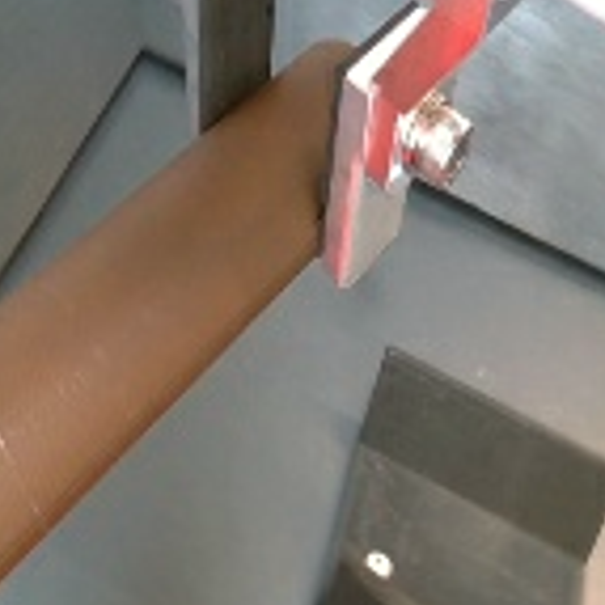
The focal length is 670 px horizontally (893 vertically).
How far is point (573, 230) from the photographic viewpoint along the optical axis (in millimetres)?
423

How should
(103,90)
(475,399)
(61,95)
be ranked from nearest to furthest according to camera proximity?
(475,399)
(61,95)
(103,90)

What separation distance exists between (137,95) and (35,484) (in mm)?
357

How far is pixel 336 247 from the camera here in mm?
141

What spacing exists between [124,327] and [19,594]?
213 mm

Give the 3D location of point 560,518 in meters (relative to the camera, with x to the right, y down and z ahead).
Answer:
(0.126, 0.079, 0.334)

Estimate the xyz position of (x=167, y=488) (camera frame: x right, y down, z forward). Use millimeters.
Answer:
(-67, 69, 322)

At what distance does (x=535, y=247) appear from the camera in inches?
17.11

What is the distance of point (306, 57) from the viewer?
0.556 feet

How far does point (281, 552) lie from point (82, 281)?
219 mm

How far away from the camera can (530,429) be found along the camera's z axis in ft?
1.081

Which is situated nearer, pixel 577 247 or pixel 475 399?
pixel 475 399

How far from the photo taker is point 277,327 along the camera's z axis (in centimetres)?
37.5

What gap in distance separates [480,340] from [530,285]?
5.0 cm

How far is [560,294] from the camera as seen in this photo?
0.420 metres

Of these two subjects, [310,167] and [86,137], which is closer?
[310,167]

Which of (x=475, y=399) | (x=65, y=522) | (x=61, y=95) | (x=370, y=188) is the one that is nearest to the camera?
(x=370, y=188)

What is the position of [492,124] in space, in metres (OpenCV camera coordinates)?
(0.118, -0.083, 0.423)

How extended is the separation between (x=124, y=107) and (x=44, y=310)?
334 millimetres

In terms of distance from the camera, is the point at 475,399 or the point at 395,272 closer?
the point at 475,399

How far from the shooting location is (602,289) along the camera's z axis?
428 millimetres

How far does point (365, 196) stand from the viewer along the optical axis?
5.30 inches

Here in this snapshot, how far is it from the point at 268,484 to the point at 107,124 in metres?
0.209
